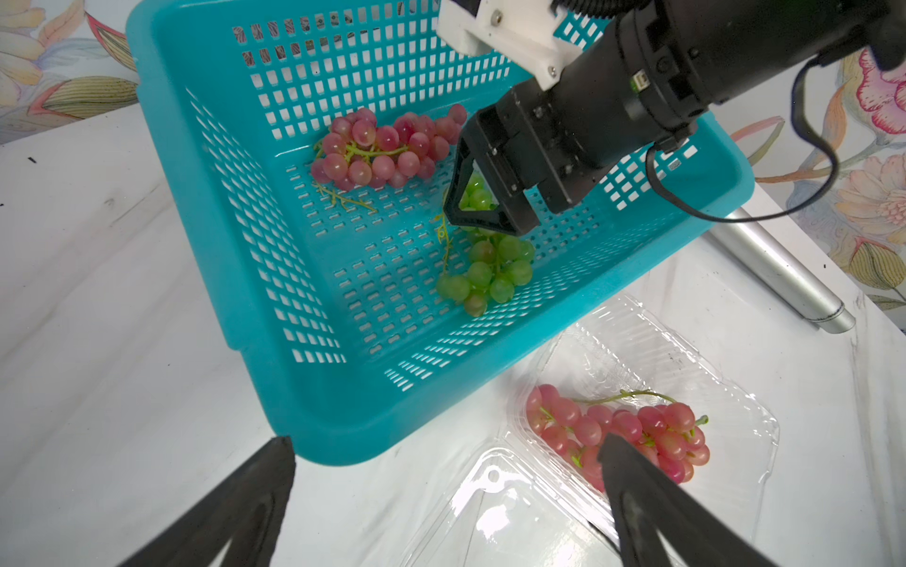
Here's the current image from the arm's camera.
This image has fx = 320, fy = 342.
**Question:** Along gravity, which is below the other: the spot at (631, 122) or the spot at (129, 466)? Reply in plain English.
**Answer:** Of the spot at (631, 122) and the spot at (129, 466), the spot at (129, 466) is lower.

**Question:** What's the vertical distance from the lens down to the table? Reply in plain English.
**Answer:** The camera is 247 mm above the table.

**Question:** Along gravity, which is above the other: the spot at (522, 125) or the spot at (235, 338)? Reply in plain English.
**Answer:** Of the spot at (522, 125) and the spot at (235, 338), the spot at (522, 125) is higher.

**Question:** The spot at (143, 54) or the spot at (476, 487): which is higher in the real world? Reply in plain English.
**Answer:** Of the spot at (143, 54) and the spot at (476, 487), the spot at (143, 54) is higher.

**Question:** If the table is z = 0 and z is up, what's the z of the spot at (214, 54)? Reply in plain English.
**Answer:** Measured up from the table, the spot at (214, 54) is at 80 mm.

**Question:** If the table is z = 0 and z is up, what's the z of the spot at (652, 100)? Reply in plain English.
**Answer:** The spot at (652, 100) is 168 mm above the table.

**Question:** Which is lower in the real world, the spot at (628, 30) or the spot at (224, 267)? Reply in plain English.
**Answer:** The one that's lower is the spot at (224, 267).

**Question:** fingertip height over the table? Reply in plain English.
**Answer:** To bring its tips level with the table, the hand must descend 143 mm.

